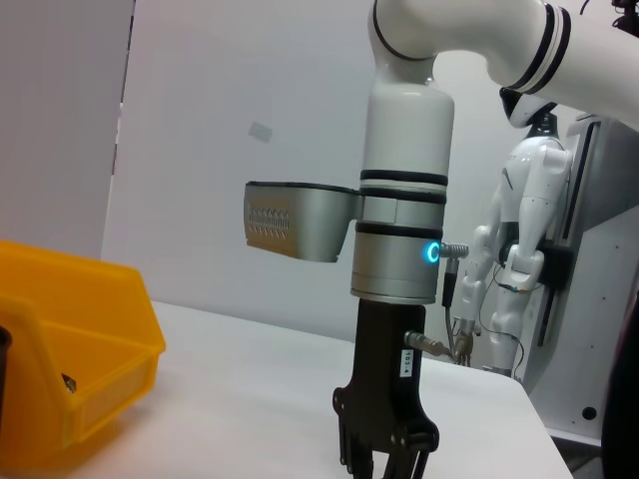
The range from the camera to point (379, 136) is 40.4 cm.
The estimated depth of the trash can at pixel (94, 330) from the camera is 50.7 cm.
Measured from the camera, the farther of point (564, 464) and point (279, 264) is point (279, 264).
